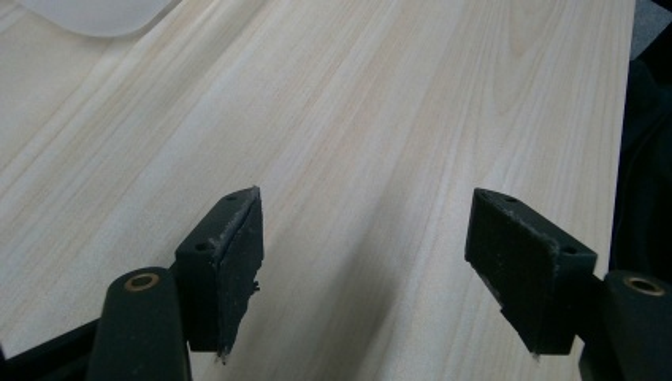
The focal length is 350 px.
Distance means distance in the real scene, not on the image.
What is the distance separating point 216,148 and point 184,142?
1.2cm

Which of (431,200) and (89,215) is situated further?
(431,200)

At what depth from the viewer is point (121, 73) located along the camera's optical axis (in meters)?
0.134

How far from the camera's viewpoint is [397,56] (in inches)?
6.63

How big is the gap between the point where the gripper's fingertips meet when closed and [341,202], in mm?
25

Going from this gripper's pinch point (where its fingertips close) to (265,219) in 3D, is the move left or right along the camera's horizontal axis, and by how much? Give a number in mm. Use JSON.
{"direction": "left", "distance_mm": 36}

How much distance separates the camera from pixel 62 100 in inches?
4.96

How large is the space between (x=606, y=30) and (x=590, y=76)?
0.147 feet

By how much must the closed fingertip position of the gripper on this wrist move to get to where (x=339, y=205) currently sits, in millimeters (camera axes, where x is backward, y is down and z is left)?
(-23, -2, 8)

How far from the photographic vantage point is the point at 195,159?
0.426 ft

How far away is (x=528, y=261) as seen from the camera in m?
0.074

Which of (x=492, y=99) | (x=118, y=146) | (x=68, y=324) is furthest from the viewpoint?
(x=492, y=99)

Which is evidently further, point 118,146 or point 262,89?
point 262,89

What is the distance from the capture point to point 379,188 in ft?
0.468

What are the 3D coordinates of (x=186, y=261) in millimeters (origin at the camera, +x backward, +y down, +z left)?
(-64, 13, 28)

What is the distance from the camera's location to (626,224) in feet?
0.723

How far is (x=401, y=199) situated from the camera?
14.3 cm

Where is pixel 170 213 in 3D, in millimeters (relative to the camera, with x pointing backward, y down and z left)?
(-121, 8, 59)

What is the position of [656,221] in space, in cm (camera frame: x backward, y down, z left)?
(-21.9, 2.0, -20.6)

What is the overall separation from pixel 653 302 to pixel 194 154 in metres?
0.134

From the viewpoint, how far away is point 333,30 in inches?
6.50

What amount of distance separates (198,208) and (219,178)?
0.014 metres

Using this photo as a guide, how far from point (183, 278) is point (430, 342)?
9.6cm

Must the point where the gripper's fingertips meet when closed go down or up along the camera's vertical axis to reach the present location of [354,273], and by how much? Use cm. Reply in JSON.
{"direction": "down", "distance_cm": 2.3}

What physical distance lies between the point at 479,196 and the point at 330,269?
60mm

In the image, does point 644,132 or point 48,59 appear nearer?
point 48,59

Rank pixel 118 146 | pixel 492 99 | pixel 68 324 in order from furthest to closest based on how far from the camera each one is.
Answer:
pixel 492 99
pixel 118 146
pixel 68 324
